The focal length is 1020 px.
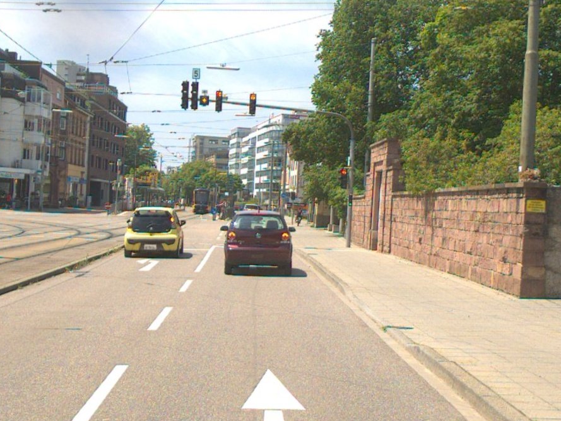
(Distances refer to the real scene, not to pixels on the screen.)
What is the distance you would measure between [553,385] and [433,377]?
50.1 inches

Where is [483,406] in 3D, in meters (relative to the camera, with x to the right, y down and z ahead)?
(1.60, 1.48, 8.05)

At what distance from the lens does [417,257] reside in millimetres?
29137

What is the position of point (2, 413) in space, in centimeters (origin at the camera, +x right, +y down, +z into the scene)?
(-206, 144, 755)

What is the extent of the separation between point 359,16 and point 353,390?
48599 mm

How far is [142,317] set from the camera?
46.6 ft

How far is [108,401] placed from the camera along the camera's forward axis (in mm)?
7974

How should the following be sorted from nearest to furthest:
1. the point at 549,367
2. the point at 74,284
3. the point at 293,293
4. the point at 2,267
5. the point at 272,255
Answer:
the point at 549,367
the point at 293,293
the point at 74,284
the point at 2,267
the point at 272,255

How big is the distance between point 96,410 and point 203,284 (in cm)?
1264

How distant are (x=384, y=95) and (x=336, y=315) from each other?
124ft

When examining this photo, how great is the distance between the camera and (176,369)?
378 inches

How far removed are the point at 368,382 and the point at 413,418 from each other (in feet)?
5.64

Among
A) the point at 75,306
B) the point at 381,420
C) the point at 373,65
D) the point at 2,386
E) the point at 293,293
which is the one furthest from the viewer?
the point at 373,65

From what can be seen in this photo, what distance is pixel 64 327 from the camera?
12810mm

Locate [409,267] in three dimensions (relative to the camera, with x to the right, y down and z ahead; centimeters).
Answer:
(321, 134, 2527)

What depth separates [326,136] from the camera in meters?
53.9

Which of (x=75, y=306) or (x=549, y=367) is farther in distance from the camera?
(x=75, y=306)

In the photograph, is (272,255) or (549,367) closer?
(549,367)

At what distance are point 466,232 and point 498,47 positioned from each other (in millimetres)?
17902

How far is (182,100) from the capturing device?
41.7 metres

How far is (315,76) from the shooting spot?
56.4 metres

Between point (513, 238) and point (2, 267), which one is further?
point (2, 267)

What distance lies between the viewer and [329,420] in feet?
24.3
